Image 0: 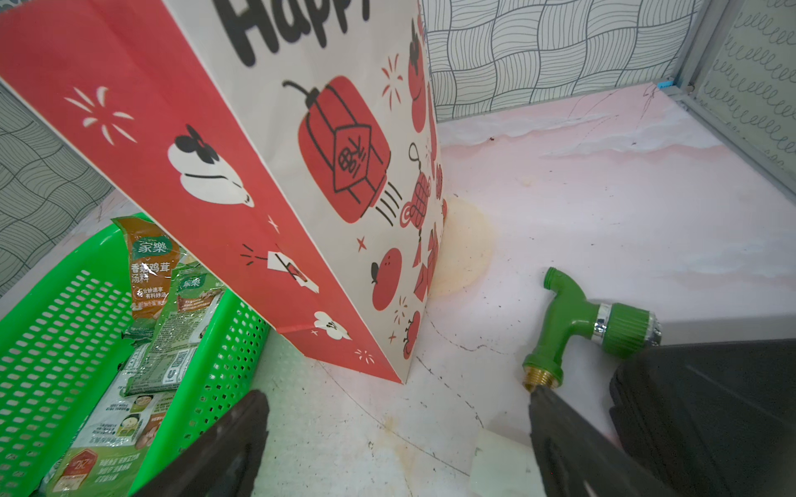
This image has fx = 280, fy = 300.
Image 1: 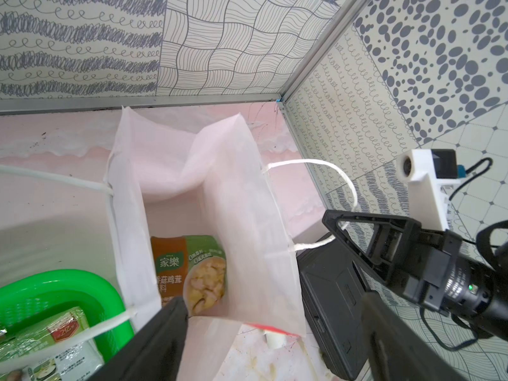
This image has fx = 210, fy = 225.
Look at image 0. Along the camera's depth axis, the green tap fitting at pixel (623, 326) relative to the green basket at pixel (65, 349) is closer.
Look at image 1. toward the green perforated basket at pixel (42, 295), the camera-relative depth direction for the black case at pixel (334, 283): closer
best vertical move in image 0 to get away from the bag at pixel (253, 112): down
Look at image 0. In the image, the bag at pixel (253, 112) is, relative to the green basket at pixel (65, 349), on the right.
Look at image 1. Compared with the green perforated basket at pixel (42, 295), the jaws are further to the right in the image.
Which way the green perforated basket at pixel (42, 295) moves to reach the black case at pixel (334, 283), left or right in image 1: right.
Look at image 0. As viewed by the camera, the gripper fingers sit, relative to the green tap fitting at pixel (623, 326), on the left.
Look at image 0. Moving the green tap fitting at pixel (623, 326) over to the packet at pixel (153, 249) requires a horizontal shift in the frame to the left.
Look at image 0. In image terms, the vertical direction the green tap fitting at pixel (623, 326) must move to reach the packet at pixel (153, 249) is up.
